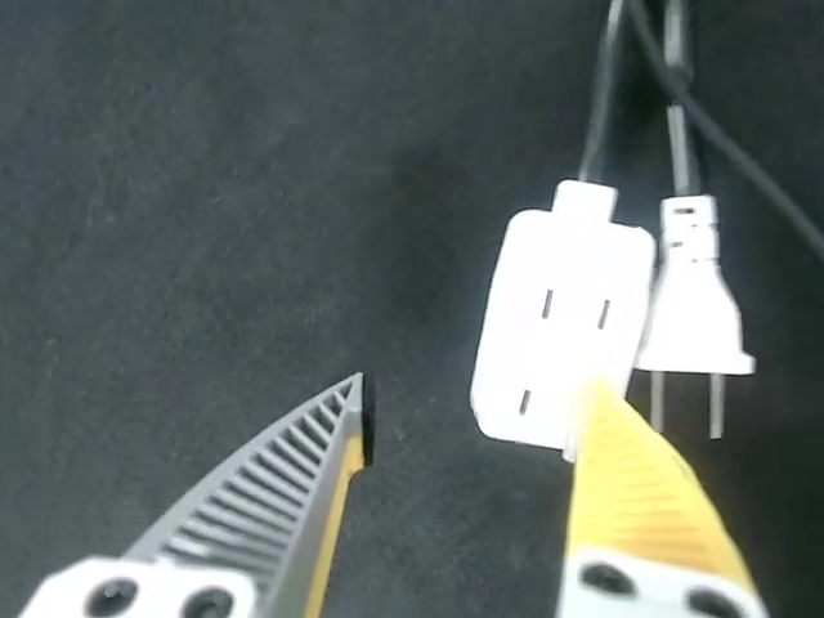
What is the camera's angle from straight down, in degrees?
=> 12 deg.
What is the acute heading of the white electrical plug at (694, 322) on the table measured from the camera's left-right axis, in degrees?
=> 89 deg.
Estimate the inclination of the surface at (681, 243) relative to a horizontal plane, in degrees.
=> 11 deg.
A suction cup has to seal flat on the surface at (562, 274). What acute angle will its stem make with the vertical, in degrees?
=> 12 deg.
